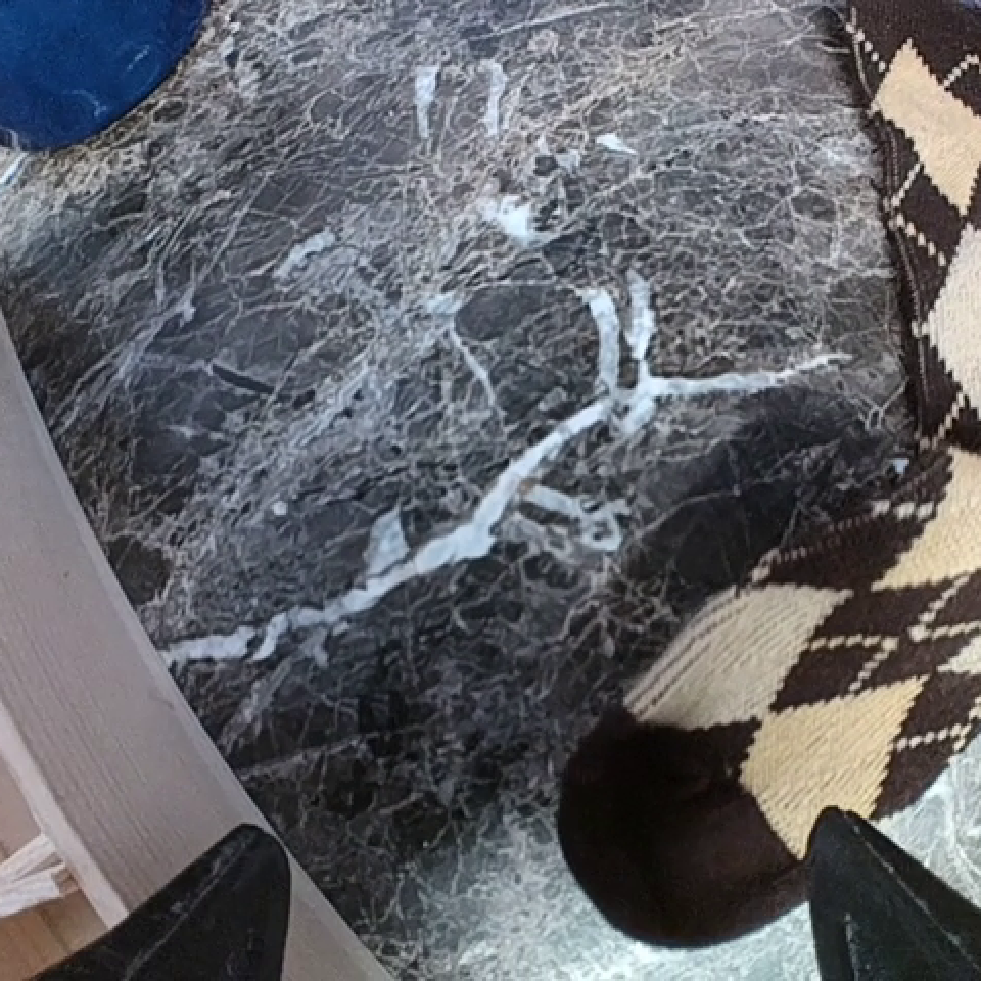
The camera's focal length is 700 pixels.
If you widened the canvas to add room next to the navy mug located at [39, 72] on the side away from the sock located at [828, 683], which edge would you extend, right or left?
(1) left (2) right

1

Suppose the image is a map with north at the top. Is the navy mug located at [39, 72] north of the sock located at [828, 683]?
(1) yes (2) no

1

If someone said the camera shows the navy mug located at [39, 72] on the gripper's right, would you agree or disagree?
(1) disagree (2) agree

1

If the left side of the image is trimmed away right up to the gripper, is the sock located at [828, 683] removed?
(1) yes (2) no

2

